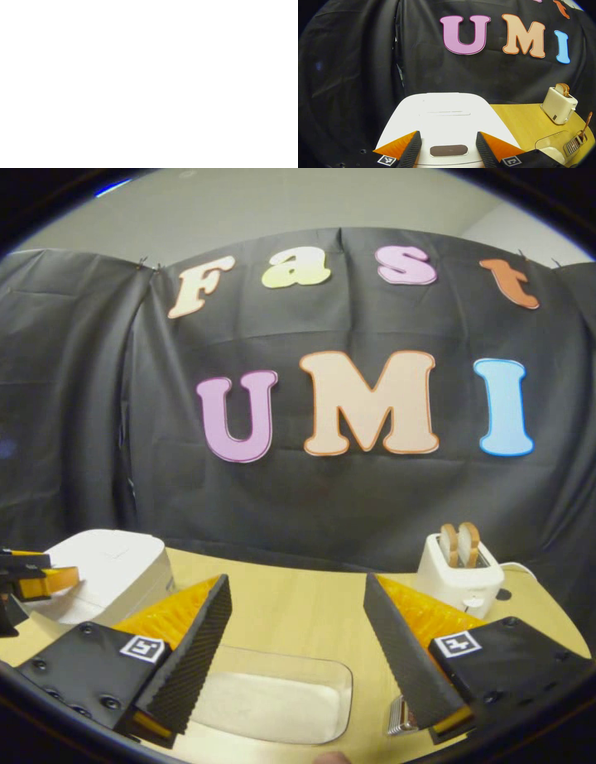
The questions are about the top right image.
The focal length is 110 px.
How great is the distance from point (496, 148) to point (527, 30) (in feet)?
2.405

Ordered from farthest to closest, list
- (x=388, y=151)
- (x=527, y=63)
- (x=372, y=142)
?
(x=527, y=63)
(x=372, y=142)
(x=388, y=151)

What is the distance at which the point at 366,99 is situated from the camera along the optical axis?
1.519 ft

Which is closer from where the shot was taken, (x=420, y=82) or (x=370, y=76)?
(x=370, y=76)

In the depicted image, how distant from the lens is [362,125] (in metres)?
0.408

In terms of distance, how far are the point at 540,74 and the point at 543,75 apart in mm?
27

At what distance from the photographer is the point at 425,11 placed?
563 millimetres

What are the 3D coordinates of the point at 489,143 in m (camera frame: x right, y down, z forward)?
(0.051, 0.080, 0.107)

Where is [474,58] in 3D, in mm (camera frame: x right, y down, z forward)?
(162, -173, 611)

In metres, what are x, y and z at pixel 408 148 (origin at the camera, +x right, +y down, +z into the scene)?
(-0.042, 0.078, 0.094)

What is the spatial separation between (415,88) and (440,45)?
0.354 meters

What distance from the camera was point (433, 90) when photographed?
2.320ft

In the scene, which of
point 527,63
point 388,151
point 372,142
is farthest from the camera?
point 527,63

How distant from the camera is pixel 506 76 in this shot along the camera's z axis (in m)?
0.620

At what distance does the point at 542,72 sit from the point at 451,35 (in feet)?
2.189

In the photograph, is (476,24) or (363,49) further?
(476,24)

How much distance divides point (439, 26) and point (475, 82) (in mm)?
468

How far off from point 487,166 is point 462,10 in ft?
2.495

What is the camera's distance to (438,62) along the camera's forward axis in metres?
0.655

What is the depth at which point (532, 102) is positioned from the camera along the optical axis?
23.90 inches

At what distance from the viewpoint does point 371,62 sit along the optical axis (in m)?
0.479

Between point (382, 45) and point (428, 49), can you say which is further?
point (428, 49)

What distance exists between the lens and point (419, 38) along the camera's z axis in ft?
2.041
